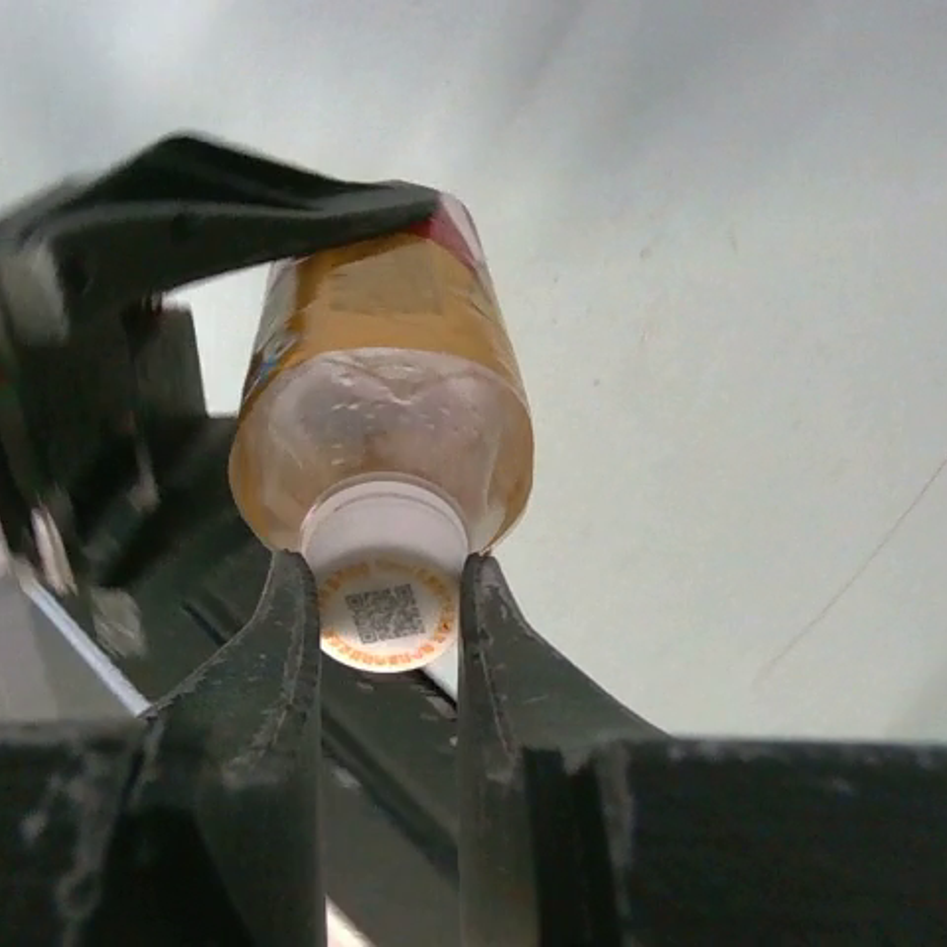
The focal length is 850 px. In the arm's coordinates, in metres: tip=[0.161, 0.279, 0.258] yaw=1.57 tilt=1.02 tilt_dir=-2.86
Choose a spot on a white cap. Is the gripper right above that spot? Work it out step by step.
White cap: pixel (385, 541)
Where the gripper would land: (641, 552)
Offset right in the image ~ 0.003 m
Offset up in the image ~ 0.006 m
Image right, in the arm's axes = (cos(yaw), sin(yaw)) = (cos(1.57), sin(1.57)) = (0.001, 1.000)
Image up, in the arm's axes = (-sin(yaw), cos(yaw)) = (-1.000, 0.001)
Move = offset right * image right + offset up * image up = 0.003 * (0.001, 1.000) + 0.006 * (-1.000, 0.001) = (-0.006, 0.003) m
Target = tip + move = (0.161, 0.279) + (-0.006, 0.003) = (0.155, 0.282) m
Distance to move = sqrt((-0.006)**2 + 0.003**2) = 0.007 m
Lined up (within 0.02 m)? 0.007 < 0.02, so yes
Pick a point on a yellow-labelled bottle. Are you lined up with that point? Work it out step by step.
Yellow-labelled bottle: pixel (385, 429)
Where the gripper would land: (641, 552)
Offset right in the image ~ -0.006 m
Offset up in the image ~ 0.028 m
Image right, in the arm's axes = (cos(yaw), sin(yaw)) = (cos(1.57), sin(1.57)) = (0.001, 1.000)
Image up, in the arm's axes = (-sin(yaw), cos(yaw)) = (-1.000, 0.001)
Move = offset right * image right + offset up * image up = -0.006 * (0.001, 1.000) + 0.028 * (-1.000, 0.001) = (-0.028, -0.006) m
Target = tip + move = (0.161, 0.279) + (-0.028, -0.006) = (0.133, 0.273) m
Distance to move = sqrt((-0.028)**2 + (-0.006)**2) = 0.029 m
Lined up (within 0.02 m)? 0.029 >= 0.02, so no
